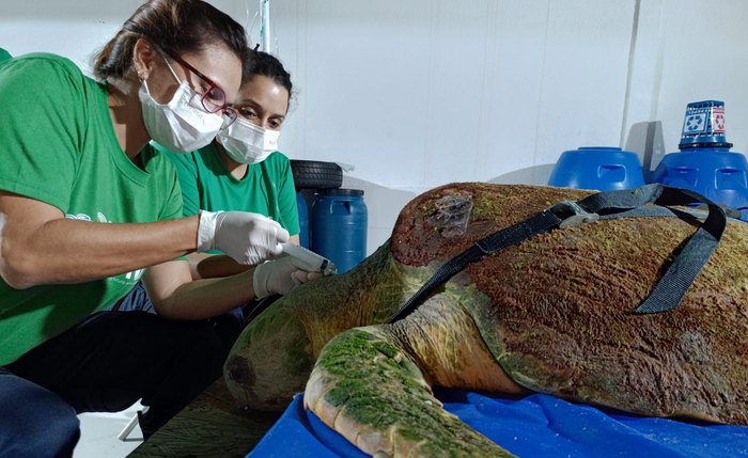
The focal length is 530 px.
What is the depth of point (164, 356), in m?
0.986
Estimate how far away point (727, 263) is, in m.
0.574
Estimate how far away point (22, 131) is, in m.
0.721
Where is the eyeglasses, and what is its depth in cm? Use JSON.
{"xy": [211, 94], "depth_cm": 89.6}
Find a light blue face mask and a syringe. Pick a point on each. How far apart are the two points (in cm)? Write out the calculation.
Light blue face mask: at (178, 119), depth ≈ 88.6 cm
Syringe: at (310, 258), depth ≈ 88.7 cm
Offset in the image plane ≈ 32.0 cm
Depth offset = 88.7 − 88.6 = 0.1 cm
Distance = √(offset in the image plane² + depth offset²) = √(32.0² + 0.1²) = 32.0 cm
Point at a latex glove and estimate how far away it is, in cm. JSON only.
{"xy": [240, 235], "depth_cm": 90.1}
